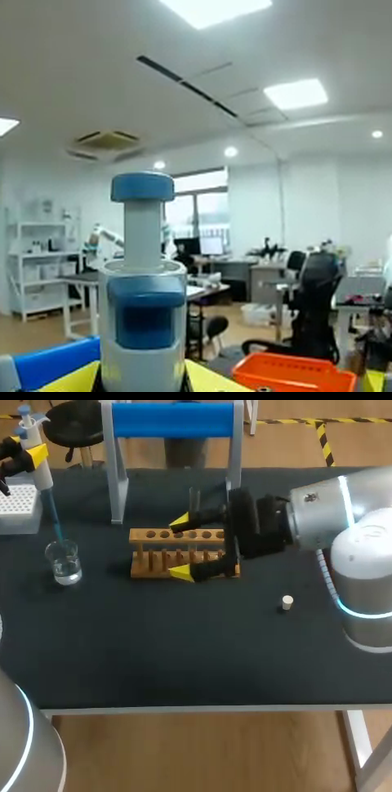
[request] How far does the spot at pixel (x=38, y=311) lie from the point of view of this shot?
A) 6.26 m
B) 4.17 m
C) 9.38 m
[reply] B)
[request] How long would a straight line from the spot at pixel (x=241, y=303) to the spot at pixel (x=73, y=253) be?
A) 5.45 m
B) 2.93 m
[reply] B)
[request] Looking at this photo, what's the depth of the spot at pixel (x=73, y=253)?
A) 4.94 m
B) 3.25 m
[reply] A)
